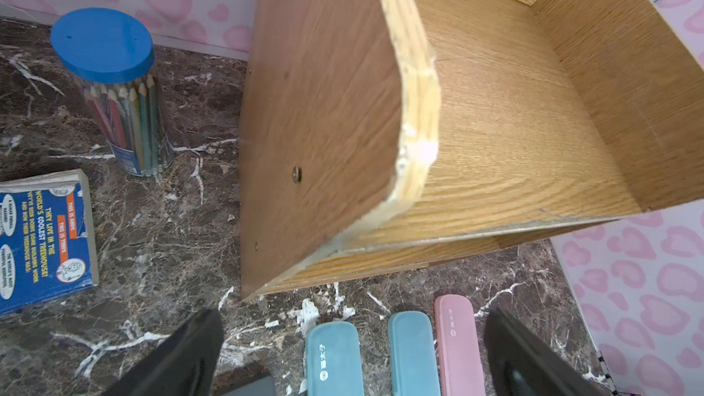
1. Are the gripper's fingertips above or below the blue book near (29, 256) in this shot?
below
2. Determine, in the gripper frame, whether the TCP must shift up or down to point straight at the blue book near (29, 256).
down
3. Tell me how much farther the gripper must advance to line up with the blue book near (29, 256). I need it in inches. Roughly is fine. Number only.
6
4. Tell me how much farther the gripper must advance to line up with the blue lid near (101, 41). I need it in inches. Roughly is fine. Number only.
8
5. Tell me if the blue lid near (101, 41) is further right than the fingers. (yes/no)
no
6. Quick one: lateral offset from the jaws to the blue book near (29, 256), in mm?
left 338
